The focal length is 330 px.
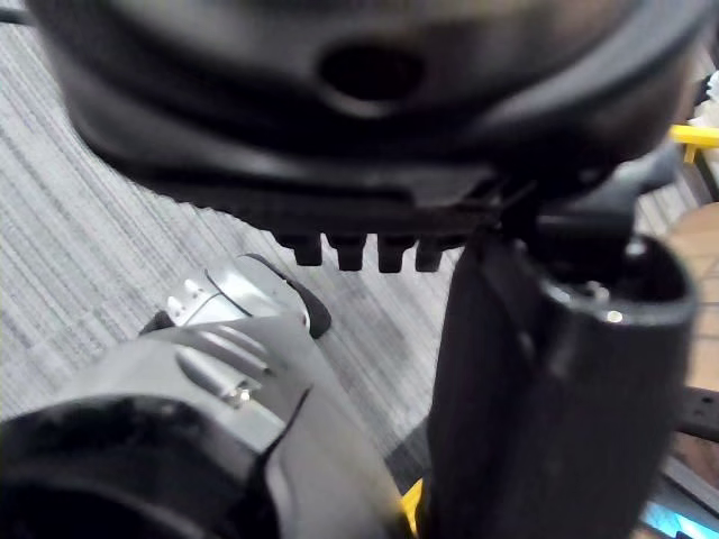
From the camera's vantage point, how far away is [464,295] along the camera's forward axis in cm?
6.3

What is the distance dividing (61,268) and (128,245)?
0.10 metres

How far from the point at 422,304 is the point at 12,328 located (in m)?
0.72

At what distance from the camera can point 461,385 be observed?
6.2cm

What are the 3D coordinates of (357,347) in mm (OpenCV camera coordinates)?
(-38, 126, 726)

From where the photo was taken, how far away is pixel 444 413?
0.07 m

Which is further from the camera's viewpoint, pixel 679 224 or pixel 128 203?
pixel 679 224

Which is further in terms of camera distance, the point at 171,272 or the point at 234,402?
the point at 171,272

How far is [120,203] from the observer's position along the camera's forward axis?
54.6cm

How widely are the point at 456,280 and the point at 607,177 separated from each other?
30 mm

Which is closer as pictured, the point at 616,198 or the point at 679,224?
the point at 616,198

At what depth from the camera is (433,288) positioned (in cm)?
78.3

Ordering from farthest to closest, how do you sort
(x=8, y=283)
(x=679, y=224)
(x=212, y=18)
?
(x=679, y=224), (x=8, y=283), (x=212, y=18)

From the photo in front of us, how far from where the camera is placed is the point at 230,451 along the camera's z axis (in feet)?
0.21

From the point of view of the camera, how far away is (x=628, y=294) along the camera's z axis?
53 mm

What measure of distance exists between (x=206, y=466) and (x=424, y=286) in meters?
0.73

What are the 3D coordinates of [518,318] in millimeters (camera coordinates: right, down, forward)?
(21, 4, 50)

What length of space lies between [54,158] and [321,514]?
700 millimetres

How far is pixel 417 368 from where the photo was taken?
78.1cm

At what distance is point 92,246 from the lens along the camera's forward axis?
0.54m

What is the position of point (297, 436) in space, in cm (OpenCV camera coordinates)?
(-1.9, 3.6, 8.3)

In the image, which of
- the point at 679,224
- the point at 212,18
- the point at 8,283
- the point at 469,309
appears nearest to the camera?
the point at 212,18
